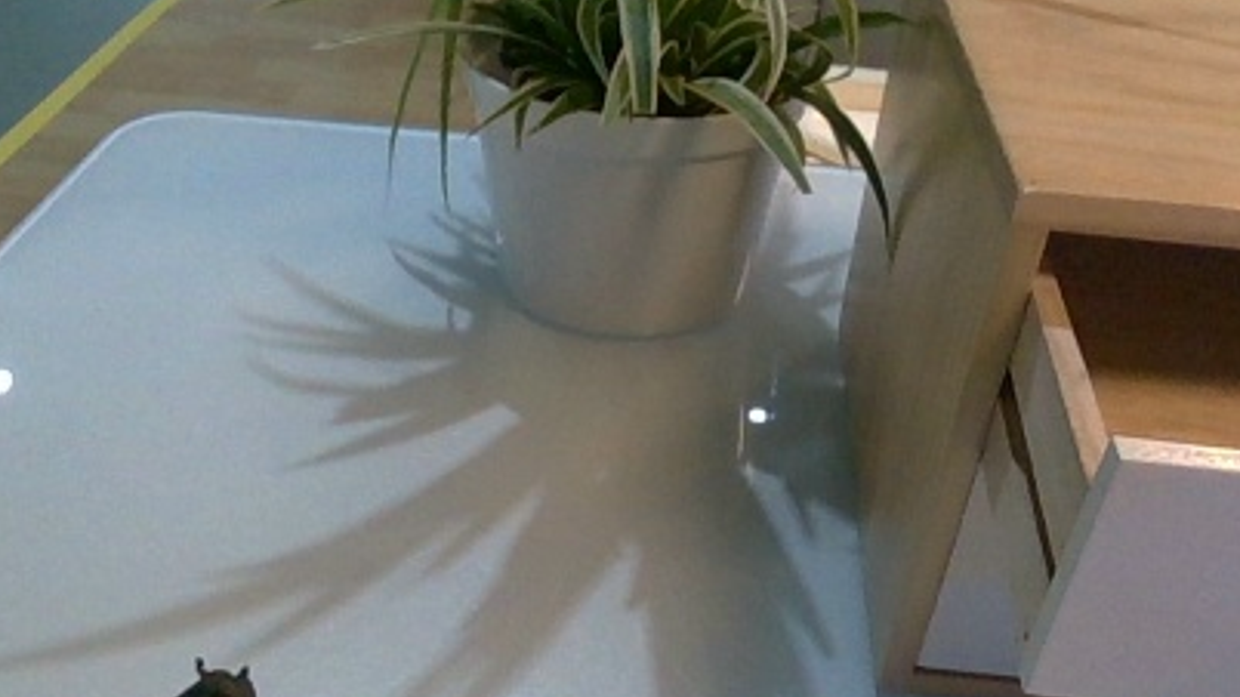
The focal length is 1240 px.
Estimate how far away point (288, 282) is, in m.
0.685
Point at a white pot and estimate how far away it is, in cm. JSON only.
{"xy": [624, 217], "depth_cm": 59.2}
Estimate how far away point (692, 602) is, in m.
0.503
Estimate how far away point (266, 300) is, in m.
0.670
